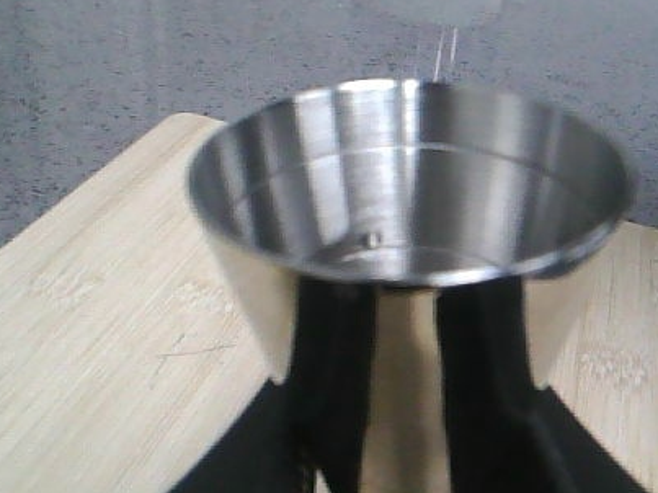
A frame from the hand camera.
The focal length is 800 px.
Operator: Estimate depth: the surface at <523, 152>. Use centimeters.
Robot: 9.9
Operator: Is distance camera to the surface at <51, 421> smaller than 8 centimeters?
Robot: no
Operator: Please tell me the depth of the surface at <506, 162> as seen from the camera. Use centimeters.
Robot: 10.1
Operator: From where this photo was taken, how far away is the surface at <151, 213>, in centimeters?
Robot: 28.1
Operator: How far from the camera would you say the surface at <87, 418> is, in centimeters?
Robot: 20.8
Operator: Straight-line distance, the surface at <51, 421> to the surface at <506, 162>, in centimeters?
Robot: 14.8
